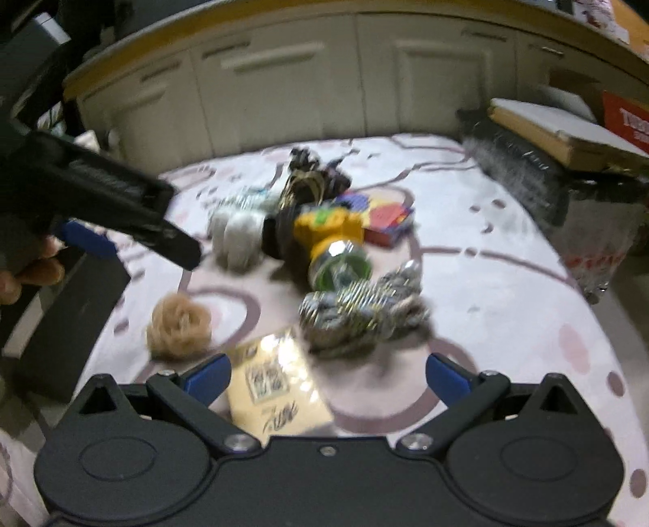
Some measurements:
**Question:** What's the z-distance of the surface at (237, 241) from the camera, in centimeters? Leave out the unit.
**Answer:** 27.5

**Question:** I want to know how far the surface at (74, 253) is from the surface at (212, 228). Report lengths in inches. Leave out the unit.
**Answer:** 8.0

